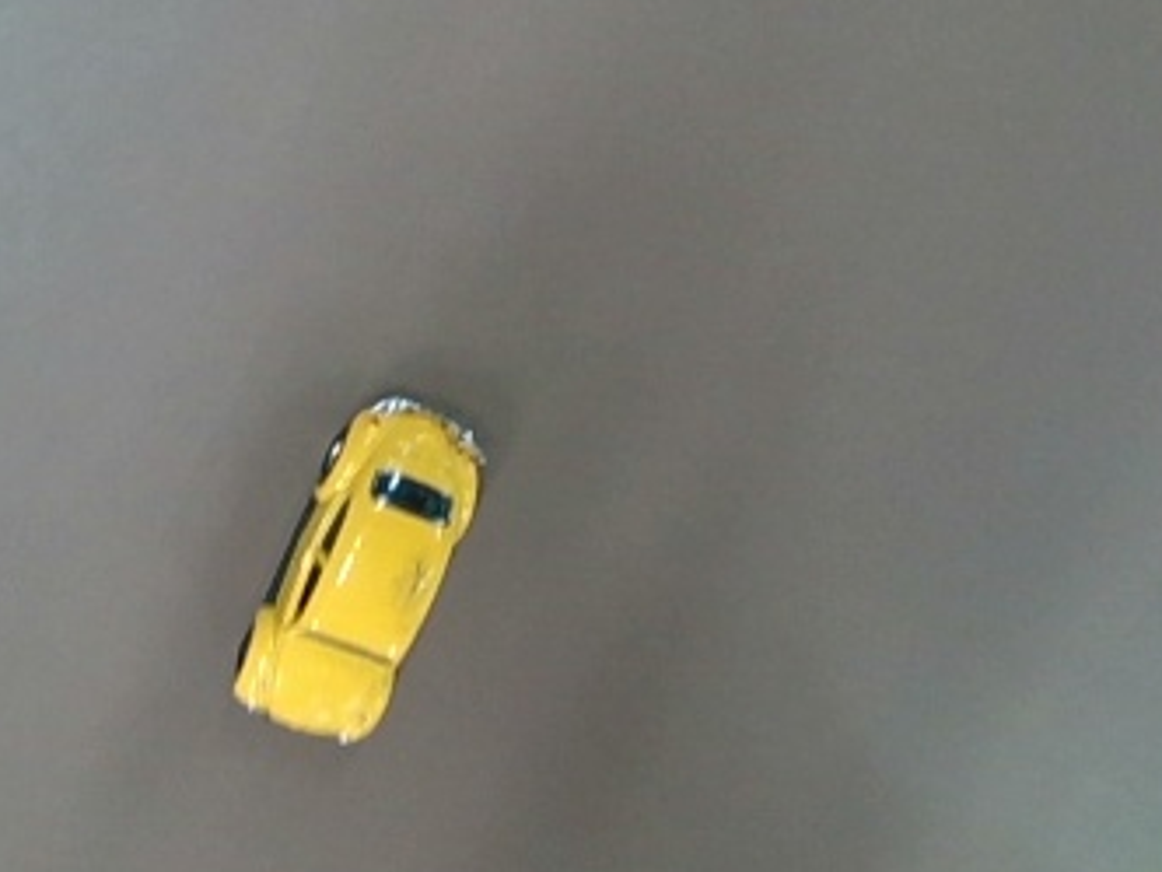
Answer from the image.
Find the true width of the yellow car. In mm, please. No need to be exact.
44 mm
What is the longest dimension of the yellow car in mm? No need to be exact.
104 mm
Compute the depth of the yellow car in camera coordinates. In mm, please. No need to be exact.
399 mm
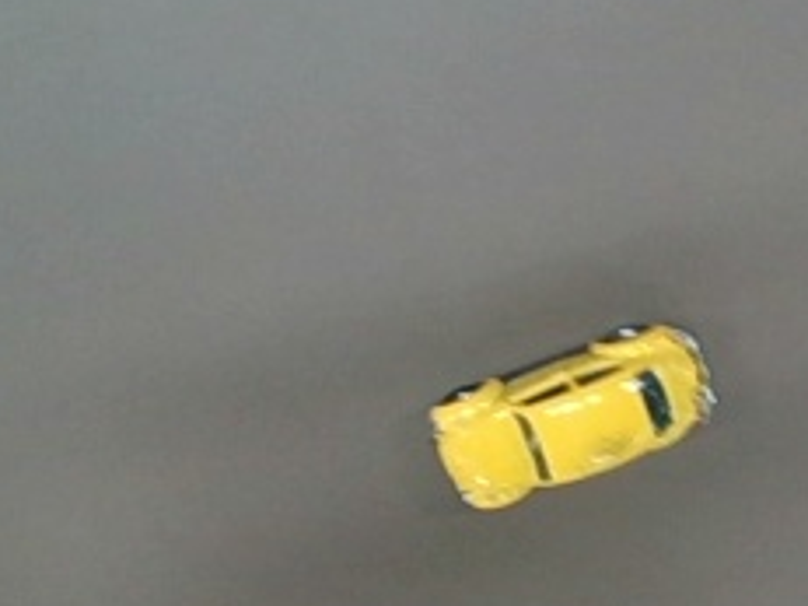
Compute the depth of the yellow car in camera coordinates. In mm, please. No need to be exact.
509 mm
